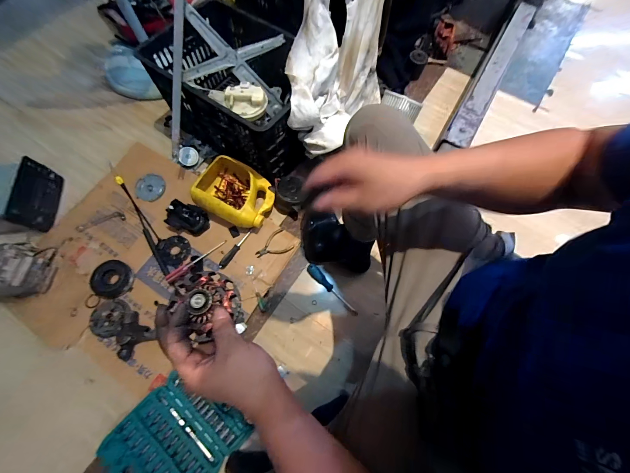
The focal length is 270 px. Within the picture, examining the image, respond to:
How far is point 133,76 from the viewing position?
1102mm

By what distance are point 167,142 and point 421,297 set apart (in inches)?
40.38

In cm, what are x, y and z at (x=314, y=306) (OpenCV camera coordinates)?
(-0.2, 20.6, 80.3)

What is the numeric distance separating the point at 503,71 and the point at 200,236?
3.965ft

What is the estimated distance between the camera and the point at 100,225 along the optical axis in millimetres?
889

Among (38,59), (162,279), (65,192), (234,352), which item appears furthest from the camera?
(38,59)

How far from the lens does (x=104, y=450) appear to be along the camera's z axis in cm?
65.8

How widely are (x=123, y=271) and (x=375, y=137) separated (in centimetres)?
82.2

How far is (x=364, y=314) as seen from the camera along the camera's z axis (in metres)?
0.788

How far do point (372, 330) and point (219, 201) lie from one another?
0.576 meters

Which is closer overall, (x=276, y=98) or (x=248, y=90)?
(x=248, y=90)

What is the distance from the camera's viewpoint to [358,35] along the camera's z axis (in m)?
0.829

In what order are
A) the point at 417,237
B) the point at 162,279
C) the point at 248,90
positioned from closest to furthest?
the point at 417,237 < the point at 248,90 < the point at 162,279

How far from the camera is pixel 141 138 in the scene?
3.340 feet

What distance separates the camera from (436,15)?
1180mm

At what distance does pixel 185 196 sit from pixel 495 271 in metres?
0.896

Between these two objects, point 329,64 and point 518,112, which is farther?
point 518,112

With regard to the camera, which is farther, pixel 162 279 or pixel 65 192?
pixel 65 192

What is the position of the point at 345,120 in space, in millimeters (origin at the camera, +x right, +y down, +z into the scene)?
(88, -334, 786)

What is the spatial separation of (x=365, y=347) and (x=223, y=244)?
52.6 centimetres

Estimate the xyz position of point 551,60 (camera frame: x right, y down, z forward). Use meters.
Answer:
(1.072, -0.799, 1.232)

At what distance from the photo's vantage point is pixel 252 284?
0.810 m

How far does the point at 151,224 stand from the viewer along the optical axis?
34.42 inches
